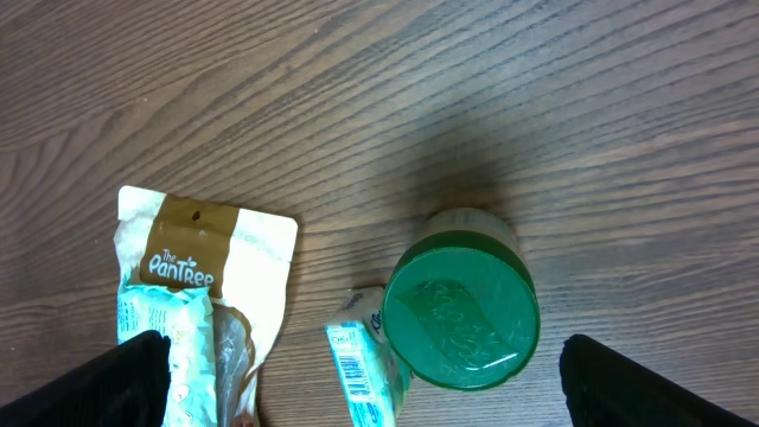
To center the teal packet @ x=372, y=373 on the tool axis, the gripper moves 2 mm to the left and 99 mm down.
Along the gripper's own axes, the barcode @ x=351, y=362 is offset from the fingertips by 14 mm to the left, 93 mm down and 87 mm forward.
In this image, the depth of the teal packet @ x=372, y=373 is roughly 213 mm.
